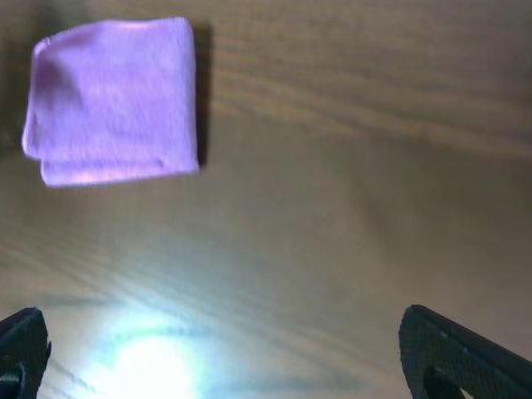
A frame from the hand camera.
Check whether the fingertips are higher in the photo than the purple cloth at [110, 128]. no
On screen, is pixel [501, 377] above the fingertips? no
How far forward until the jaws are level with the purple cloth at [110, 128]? 23.4 cm
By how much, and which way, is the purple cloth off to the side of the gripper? 9.3 cm to the left
